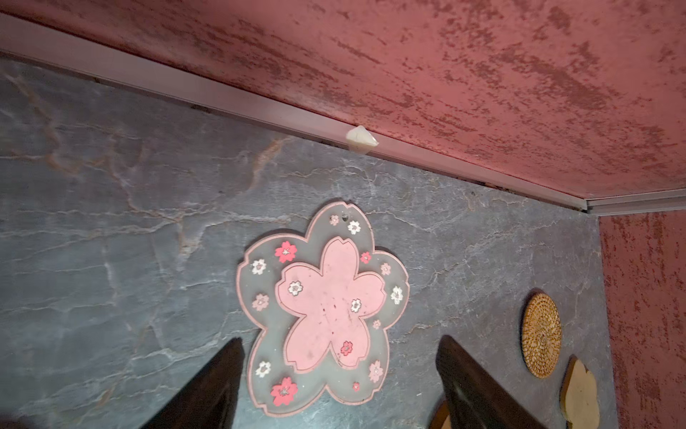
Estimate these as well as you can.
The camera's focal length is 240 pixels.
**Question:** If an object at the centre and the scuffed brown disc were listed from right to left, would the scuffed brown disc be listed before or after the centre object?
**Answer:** Before

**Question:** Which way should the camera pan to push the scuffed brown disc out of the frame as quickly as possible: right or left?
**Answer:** Left

